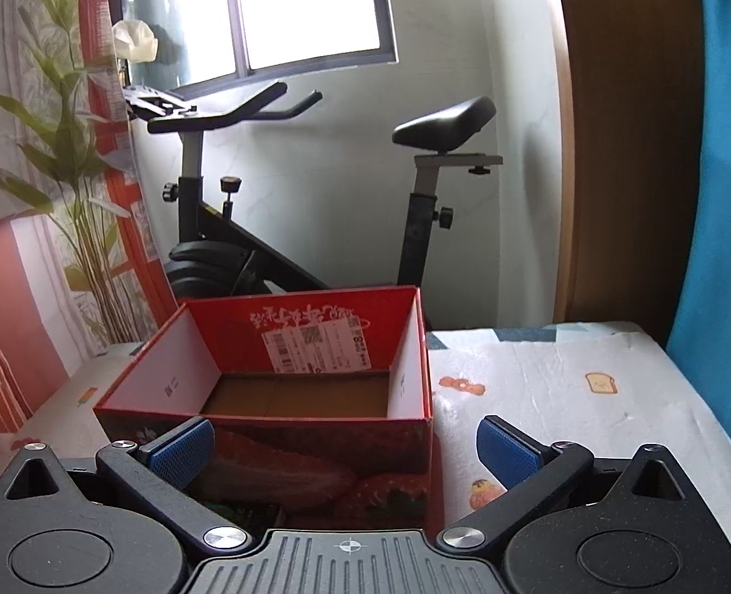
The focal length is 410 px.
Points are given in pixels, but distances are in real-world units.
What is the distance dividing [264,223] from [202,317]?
2.599ft

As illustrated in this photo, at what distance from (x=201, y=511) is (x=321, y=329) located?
0.426 metres

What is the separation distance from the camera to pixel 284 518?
322 mm

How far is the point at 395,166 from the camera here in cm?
113.0

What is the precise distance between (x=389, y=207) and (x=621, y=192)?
2.397 ft

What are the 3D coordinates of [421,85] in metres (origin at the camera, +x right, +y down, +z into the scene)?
(0.162, -0.596, 1.026)

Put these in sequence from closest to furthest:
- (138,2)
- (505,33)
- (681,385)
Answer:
(681,385), (505,33), (138,2)

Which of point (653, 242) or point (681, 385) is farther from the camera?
point (653, 242)

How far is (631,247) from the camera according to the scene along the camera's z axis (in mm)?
570

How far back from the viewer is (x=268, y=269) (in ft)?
3.259

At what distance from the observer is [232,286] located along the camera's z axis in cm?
99.8

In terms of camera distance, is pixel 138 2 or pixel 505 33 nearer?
pixel 505 33

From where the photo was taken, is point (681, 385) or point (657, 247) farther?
point (657, 247)

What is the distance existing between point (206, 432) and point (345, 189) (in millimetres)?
1106

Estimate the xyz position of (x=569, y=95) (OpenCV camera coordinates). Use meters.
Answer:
(0.306, -0.303, 0.496)

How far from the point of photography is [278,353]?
0.509 meters

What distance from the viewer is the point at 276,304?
484 mm

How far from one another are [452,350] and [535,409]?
0.534 feet

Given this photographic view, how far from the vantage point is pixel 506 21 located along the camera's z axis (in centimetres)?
73.9

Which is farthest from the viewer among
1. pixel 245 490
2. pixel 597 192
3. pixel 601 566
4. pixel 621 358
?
pixel 597 192

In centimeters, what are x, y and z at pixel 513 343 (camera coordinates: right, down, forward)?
(21.3, 6.4, 55.4)

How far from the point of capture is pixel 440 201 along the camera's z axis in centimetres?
116.7

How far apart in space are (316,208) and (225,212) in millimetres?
330
